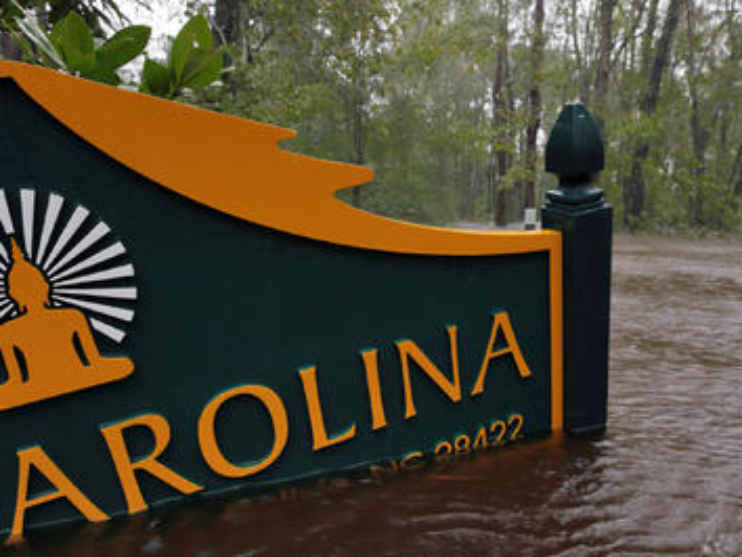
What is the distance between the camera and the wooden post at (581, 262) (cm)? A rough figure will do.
approximately 144 cm
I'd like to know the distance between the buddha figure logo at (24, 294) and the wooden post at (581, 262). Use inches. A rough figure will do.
approximately 40 in
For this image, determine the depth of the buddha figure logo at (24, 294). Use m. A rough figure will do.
approximately 0.96 m
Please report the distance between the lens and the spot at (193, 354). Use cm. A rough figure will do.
approximately 111 cm
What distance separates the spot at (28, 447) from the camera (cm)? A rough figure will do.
approximately 101 cm
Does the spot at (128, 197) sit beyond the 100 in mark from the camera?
no
